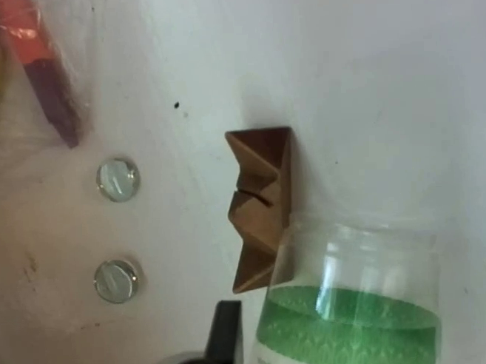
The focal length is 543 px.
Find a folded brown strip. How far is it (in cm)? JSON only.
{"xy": [264, 206], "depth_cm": 20.4}
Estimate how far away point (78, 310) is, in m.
0.253
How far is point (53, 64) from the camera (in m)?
0.220
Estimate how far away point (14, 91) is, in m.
0.225
